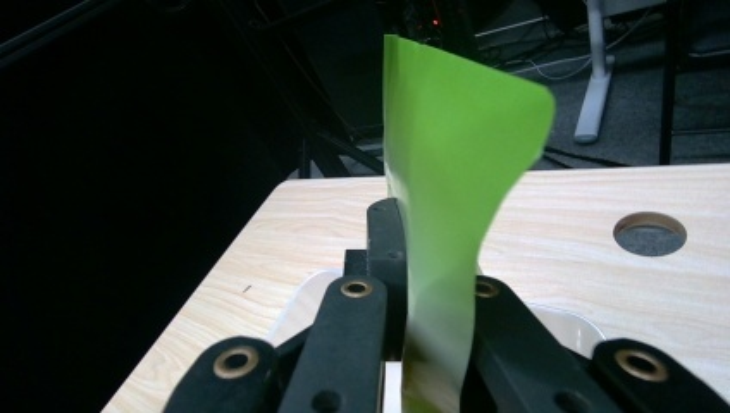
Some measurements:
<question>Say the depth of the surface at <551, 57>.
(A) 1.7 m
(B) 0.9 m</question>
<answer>A</answer>
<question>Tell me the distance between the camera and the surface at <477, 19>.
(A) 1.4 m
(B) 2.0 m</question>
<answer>B</answer>
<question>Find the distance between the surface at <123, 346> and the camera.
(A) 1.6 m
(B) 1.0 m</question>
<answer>B</answer>
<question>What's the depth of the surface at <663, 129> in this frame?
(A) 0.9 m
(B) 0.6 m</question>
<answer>A</answer>
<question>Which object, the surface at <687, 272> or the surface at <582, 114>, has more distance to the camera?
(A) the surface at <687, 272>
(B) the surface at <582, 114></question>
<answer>B</answer>
